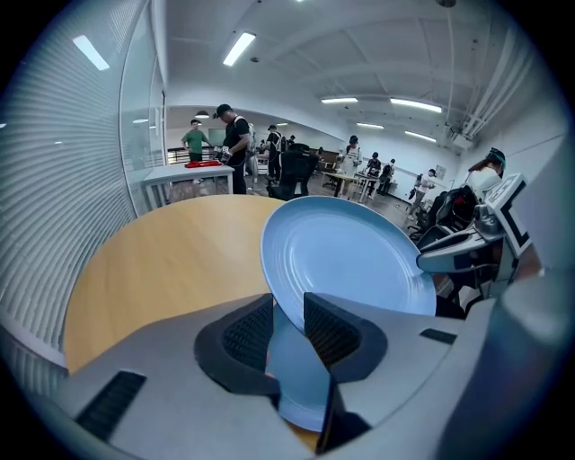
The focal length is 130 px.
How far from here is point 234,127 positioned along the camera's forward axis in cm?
146.5

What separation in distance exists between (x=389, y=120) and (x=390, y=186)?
3.18 m

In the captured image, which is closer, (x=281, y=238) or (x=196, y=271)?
(x=281, y=238)

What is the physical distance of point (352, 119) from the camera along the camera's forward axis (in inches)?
219.88

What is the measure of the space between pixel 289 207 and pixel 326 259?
7.5cm

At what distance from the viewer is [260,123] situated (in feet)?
14.75

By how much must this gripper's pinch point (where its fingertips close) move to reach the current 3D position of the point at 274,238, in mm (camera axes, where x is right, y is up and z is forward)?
(-22, 43, 33)

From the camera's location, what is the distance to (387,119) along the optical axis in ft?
14.31

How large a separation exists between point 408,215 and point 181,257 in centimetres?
570.5

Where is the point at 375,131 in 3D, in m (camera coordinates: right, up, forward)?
(4.325, 4.815, 5.188)

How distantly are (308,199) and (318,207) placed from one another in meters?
0.02

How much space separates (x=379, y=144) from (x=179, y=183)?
848.8cm

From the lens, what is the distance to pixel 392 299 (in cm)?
13.2

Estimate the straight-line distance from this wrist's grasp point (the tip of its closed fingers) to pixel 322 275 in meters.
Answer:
0.04

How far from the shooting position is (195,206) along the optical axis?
0.59 m

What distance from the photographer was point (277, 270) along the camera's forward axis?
127 millimetres

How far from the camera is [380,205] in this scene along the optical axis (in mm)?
4184

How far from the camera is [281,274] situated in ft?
0.42

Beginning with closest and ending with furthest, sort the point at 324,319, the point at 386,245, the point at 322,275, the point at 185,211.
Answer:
the point at 324,319
the point at 322,275
the point at 386,245
the point at 185,211

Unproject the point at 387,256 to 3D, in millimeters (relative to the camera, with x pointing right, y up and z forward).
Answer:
(137, -38, 160)

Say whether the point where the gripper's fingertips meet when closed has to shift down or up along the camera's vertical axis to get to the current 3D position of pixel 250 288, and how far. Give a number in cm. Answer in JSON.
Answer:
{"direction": "down", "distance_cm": 8.2}

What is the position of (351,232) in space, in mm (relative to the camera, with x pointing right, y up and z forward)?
(89, -5, 179)

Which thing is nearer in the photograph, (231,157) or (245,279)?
(245,279)

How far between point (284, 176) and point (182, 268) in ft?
5.28

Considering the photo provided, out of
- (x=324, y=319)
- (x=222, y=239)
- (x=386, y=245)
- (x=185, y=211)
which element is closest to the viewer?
(x=324, y=319)

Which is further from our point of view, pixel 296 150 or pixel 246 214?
pixel 296 150

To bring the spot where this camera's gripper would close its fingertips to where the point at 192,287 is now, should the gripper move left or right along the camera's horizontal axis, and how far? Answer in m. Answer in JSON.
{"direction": "left", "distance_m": 0.222}
